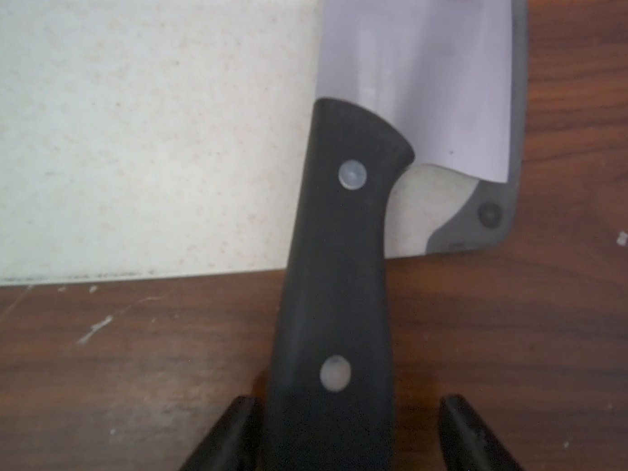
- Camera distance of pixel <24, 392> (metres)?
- Roughly 0.103 metres from the viewpoint.
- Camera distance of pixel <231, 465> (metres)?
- Roughly 0.077 metres from the viewpoint.
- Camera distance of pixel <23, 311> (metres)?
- Roughly 0.104 metres from the viewpoint.
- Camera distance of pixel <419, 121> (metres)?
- Roughly 0.102 metres from the viewpoint.
